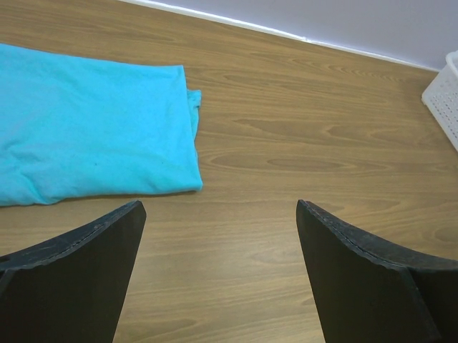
**How far does the TCP still need to travel forward to reach the level of the cloth seen at (91, 126)? Measure in cm. Leave out the unit.**
19.9

**If the gripper were to line up with the cloth seen at (91, 126), would it shift left or right?**
left

